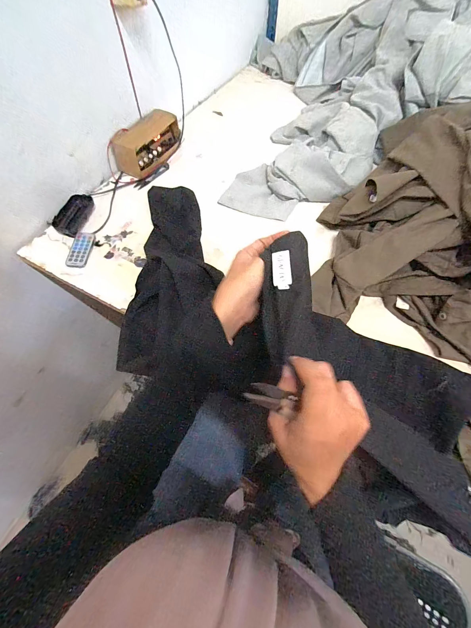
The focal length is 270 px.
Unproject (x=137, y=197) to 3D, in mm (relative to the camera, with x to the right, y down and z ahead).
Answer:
(-233, -277, 634)

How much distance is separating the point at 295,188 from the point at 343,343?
37.6 centimetres

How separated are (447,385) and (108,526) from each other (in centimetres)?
47.5

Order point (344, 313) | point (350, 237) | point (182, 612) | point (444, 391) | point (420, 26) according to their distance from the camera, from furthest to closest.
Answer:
point (420, 26), point (350, 237), point (344, 313), point (444, 391), point (182, 612)

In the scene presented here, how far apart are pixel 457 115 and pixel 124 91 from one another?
0.701m

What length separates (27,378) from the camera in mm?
728

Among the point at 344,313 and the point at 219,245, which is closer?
the point at 344,313

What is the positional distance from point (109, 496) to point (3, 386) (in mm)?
580

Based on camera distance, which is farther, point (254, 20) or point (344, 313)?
point (254, 20)

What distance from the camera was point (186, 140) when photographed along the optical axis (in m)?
0.737

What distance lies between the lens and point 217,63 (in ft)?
2.855

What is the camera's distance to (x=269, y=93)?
34.55 inches

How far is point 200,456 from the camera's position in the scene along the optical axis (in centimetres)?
49.6

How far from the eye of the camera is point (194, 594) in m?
0.177

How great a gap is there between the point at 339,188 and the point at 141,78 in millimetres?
531

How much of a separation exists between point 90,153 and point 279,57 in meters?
0.763

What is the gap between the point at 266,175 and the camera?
2.165 feet

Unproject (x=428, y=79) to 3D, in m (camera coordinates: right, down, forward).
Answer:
(0.466, -0.567, 0.643)

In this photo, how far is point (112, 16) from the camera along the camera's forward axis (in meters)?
0.521

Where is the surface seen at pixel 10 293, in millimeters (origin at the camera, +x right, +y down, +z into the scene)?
(-496, -46, 588)

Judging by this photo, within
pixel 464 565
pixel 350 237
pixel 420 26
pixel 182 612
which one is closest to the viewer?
pixel 182 612

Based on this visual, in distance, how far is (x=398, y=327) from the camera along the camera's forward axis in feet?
1.599

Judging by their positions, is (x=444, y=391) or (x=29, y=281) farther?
(x=29, y=281)
